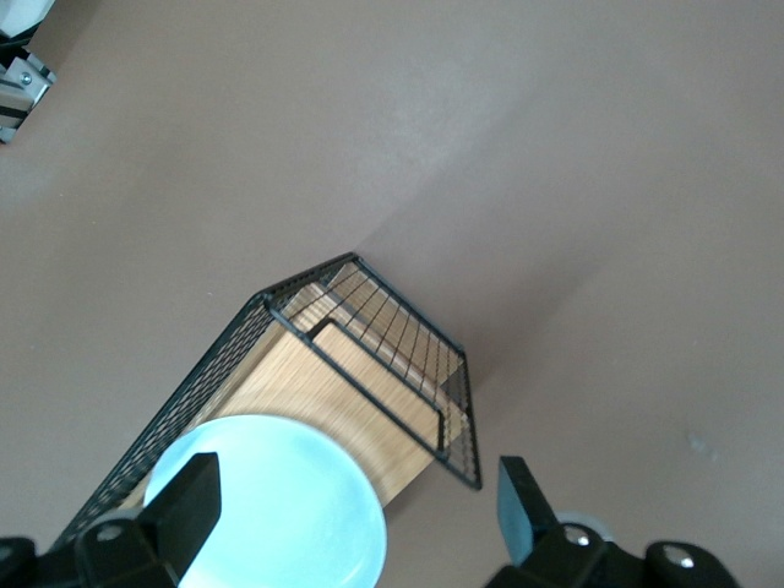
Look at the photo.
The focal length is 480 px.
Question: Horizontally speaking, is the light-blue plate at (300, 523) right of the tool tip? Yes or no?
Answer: no

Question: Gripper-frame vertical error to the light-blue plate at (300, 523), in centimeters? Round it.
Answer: down by 14

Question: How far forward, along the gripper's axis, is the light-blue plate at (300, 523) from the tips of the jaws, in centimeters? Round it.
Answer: 18

